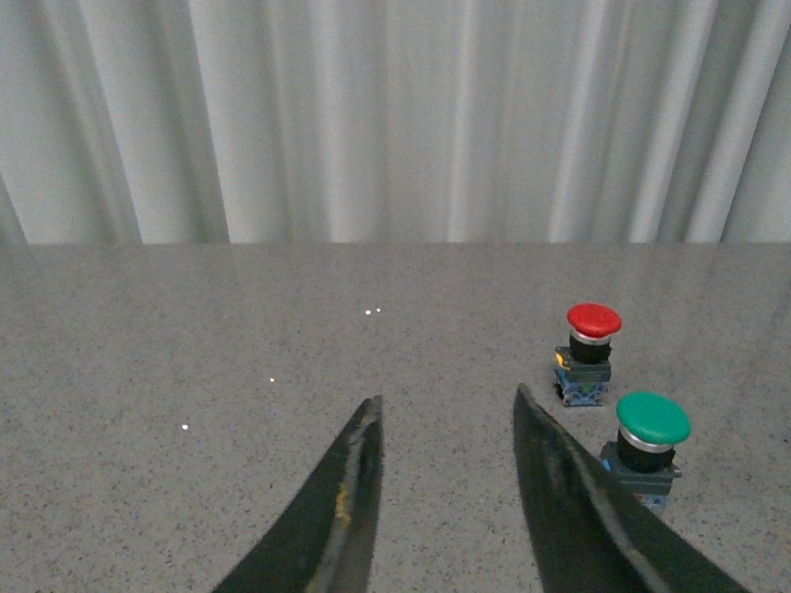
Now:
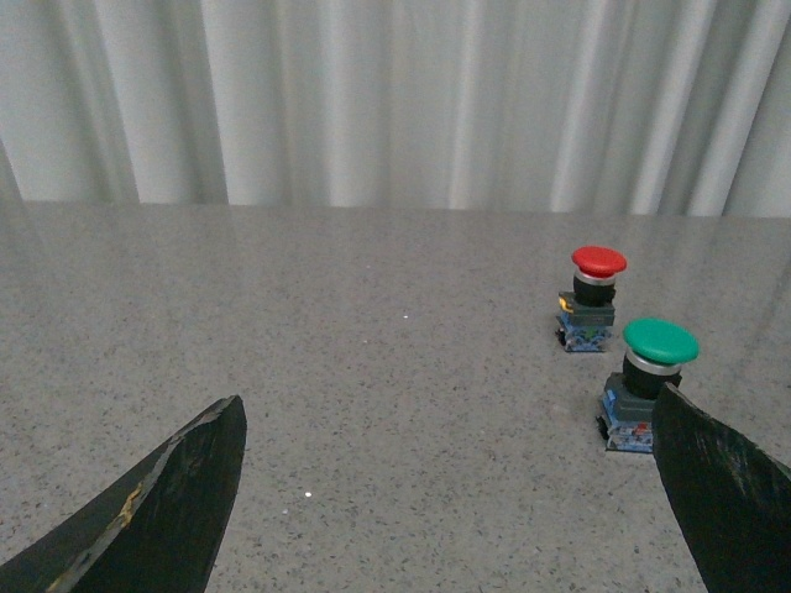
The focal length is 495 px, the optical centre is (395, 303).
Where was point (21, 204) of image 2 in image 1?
[26, 249]
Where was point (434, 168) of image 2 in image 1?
[432, 203]
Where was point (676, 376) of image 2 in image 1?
[670, 452]
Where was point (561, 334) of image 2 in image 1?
[559, 387]
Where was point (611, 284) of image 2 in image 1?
[606, 343]
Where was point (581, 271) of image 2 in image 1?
[577, 331]
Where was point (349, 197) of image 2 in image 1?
[348, 230]
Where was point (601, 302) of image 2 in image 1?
[597, 359]
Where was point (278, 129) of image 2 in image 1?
[277, 169]
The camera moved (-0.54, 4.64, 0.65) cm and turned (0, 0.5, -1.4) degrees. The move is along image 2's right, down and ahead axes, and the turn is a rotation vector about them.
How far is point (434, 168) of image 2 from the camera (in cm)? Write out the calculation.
Match in image 1: (432, 203)
Lens distortion: small
Corrected for the turn = (432, 203) rotated by (0, -0.5, 1.4) degrees = (430, 204)
Parallax in y = 204 − 168 = 36 px
Pixels from centre = 204 − 303 = -99 px
Depth = (focal length × move down − pixels from centre × move ahead) / parallax = (495 × 4.64 − (-99) × 0.65) / 36 = (2296.8 − (-64.35)) / 36 = 2361.15 / 36 = 65.6 cm
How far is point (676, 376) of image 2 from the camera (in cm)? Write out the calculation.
Match in image 1: (670, 452)
Lens distortion: small
Corrected for the turn = (670, 452) rotated by (0, -0.5, 1.4) degrees = (661, 458)
Parallax in y = 458 − 376 = 82 px
Pixels from centre = 458 − 303 = 155 px
Depth = (focal length × move down − pixels from centre × move ahead) / parallax = (495 × 4.64 − 155 × 0.65) / 82 = (2296.8 − 100.75) / 82 = 2196.05 / 82 = 26.8 cm
